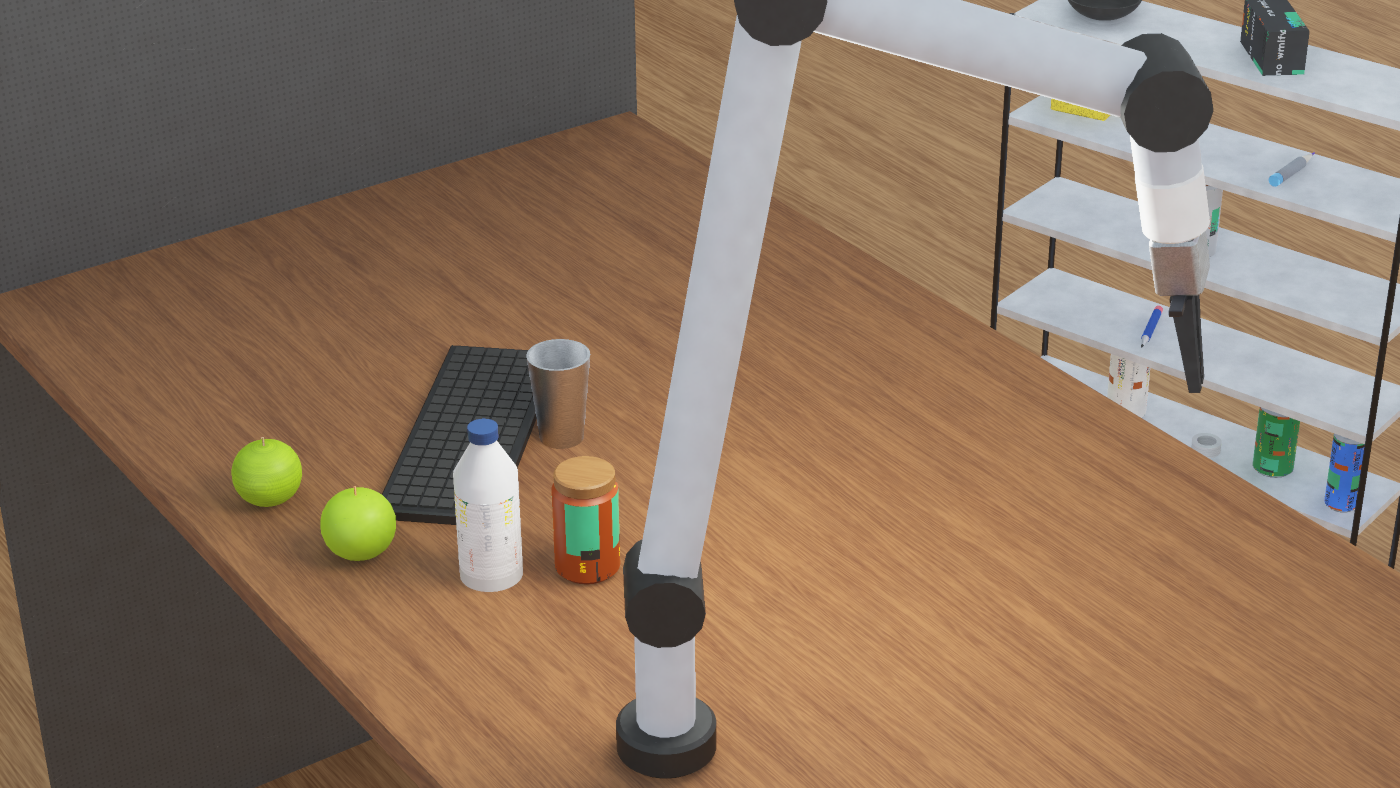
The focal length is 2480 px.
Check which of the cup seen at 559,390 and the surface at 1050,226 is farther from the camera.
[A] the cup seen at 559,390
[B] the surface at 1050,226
[B] the surface at 1050,226
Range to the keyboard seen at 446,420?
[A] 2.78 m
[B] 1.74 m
[A] 2.78 m
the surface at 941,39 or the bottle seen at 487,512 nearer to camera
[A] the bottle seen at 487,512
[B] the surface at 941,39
[B] the surface at 941,39
